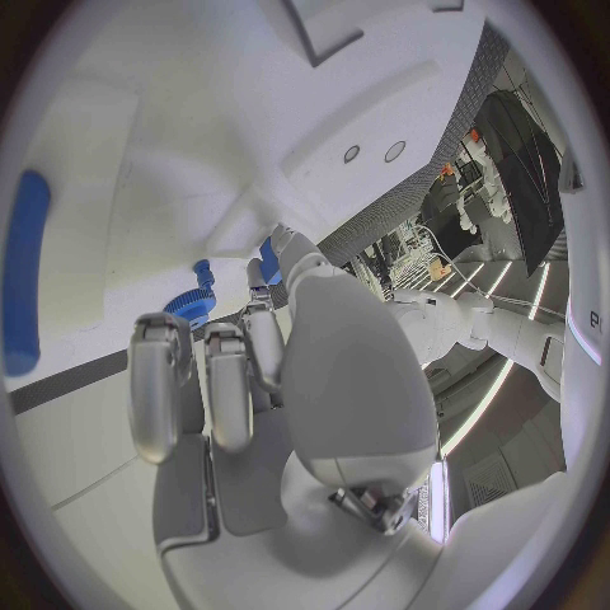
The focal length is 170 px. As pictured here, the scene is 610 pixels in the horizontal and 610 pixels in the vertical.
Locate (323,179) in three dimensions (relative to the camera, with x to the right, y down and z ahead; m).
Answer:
(0.018, -0.074, 0.114)

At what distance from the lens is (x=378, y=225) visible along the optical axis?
1.159ft

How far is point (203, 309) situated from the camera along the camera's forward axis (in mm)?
168

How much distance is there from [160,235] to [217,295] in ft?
0.450

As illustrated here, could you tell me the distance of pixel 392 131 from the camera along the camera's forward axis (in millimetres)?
88

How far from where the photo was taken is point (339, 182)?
0.126 metres

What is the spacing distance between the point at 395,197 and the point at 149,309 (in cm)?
36.7

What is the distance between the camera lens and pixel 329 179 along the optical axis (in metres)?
0.117

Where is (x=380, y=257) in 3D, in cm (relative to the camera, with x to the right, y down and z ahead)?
(35.8, -16.5, 69.0)

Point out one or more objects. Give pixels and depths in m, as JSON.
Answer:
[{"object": "blue gear", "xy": [191, 306], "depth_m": 0.154}]

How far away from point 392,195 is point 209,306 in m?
0.295

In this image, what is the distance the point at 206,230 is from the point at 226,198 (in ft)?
0.081

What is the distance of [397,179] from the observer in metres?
0.164

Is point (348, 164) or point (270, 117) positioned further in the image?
point (348, 164)

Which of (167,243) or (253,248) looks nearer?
(167,243)

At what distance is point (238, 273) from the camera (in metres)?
0.187

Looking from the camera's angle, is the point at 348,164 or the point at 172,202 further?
the point at 348,164

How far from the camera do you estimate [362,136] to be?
0.285 ft
